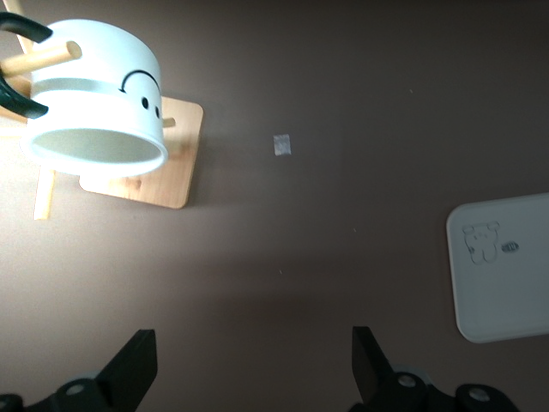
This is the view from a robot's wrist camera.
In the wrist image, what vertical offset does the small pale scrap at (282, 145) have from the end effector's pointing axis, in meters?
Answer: 0.130 up
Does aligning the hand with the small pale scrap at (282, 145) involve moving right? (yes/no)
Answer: Yes.
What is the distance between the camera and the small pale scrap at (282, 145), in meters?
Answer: 0.509
